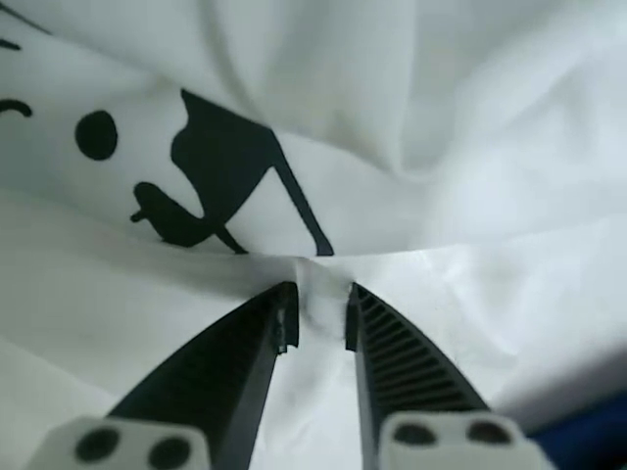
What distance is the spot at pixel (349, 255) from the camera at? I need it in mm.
That's 143 mm.
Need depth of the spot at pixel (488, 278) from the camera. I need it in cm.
Approximately 14.6 cm.
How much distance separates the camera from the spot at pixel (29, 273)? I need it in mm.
About 153 mm.
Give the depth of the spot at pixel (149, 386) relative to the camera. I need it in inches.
3.6 in.
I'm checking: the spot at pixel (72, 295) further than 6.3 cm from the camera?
Yep.
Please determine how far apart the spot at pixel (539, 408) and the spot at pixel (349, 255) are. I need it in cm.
About 9.9 cm, straight-line.
